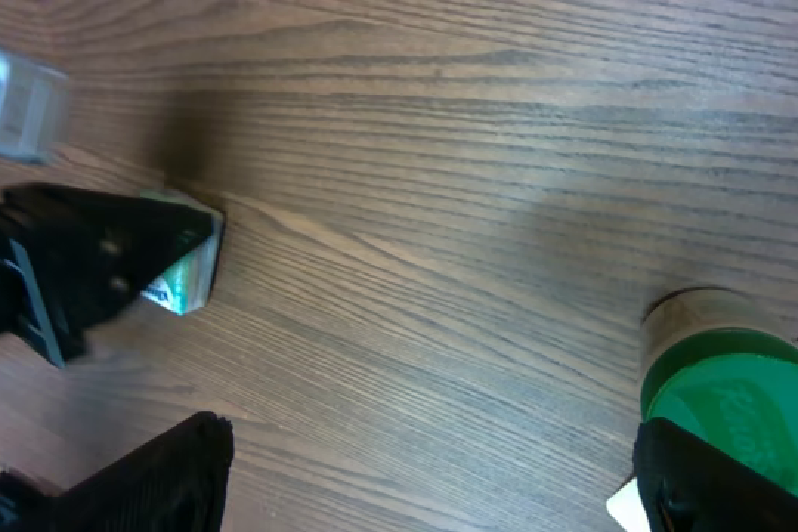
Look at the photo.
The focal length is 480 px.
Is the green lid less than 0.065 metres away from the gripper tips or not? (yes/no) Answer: No.
